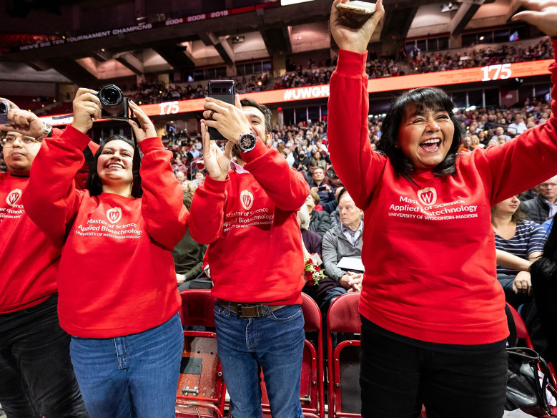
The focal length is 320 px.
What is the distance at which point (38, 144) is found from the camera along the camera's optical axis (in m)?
1.62

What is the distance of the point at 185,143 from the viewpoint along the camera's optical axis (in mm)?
17108

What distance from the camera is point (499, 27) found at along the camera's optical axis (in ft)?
56.7

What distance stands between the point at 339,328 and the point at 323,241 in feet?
3.60

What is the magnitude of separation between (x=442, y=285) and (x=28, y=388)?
1992mm

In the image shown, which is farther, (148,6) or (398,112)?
(148,6)

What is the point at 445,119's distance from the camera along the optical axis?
114 centimetres

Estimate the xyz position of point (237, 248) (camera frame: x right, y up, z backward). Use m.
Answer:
(-0.19, -0.18, -1.44)

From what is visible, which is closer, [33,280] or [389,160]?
[389,160]

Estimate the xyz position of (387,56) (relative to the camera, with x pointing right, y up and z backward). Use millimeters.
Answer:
(6022, 8399, -18252)

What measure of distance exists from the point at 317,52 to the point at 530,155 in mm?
20691

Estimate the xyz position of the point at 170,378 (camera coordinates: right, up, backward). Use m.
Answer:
(-0.46, -0.72, -1.34)

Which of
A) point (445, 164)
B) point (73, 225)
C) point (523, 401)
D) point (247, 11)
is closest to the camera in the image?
point (445, 164)

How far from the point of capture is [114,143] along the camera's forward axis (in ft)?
4.80

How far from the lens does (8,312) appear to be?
146 cm

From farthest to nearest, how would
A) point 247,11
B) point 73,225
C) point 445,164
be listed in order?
point 247,11 > point 73,225 > point 445,164

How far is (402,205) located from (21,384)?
2.03 m

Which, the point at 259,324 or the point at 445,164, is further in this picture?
the point at 259,324

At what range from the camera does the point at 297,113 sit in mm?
19302

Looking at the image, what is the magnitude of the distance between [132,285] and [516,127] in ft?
42.1

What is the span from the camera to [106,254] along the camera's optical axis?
1280mm

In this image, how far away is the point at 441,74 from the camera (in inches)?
557

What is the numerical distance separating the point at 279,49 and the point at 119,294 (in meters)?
20.9
